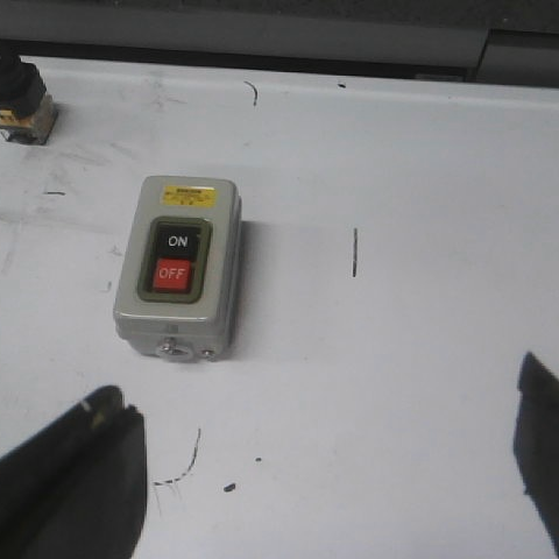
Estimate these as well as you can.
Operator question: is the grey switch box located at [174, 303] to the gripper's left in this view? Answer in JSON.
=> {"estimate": true}
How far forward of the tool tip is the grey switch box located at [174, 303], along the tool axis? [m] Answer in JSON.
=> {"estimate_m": 0.17}
